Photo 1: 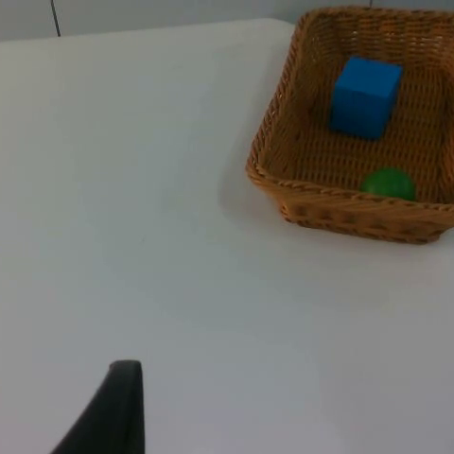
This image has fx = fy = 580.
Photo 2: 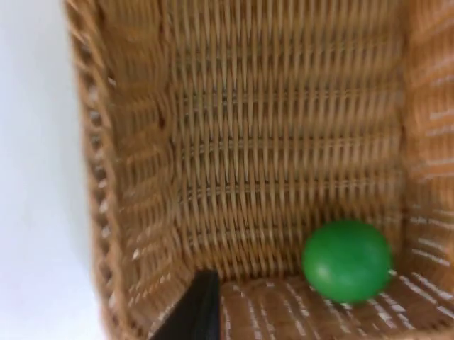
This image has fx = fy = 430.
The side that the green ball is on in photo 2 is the right.
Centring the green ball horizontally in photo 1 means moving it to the left.
